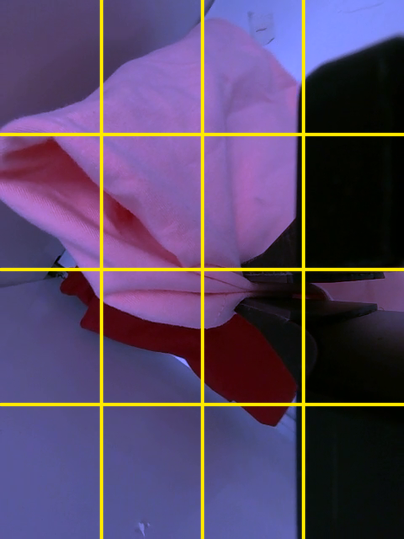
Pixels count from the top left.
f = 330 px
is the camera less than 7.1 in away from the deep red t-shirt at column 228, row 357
no

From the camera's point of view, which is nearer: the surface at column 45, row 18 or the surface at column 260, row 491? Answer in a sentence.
In this photo, of the surface at column 45, row 18 and the surface at column 260, row 491, the one closer to the camera is the surface at column 45, row 18.

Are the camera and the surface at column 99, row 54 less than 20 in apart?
yes

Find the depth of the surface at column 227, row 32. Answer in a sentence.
The surface at column 227, row 32 lies at roughly 8.4 in from the camera.

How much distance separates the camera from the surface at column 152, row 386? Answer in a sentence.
From the lens, the surface at column 152, row 386 is about 12.5 in away.

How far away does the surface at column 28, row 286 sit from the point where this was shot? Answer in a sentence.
Relative to the camera, the surface at column 28, row 286 sits at a depth of 13.2 in.

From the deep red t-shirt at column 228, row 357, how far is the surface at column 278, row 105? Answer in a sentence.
The direct distance between the deep red t-shirt at column 228, row 357 and the surface at column 278, row 105 works out to 8.3 in.

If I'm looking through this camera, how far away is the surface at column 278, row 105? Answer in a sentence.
The picture puts the surface at column 278, row 105 at a depth of 8.4 in.

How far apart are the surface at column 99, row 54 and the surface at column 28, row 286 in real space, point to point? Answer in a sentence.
The surface at column 28, row 286 lies at a distance from the surface at column 99, row 54 of about 8.8 in.

